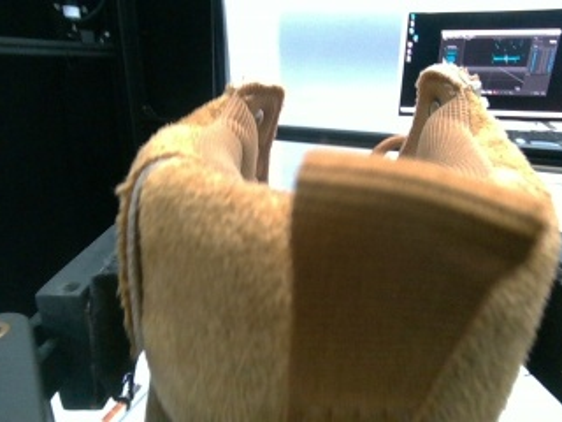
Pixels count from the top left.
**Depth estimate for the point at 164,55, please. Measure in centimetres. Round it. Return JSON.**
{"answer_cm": 126}

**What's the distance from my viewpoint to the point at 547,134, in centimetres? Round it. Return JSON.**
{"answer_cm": 126}

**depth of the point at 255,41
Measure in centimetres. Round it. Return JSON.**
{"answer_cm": 153}

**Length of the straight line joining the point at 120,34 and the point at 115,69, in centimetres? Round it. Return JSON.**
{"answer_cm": 11}

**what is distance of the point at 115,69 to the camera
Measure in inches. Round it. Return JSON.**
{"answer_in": 49}

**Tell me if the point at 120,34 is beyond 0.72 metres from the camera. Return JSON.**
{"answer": true}

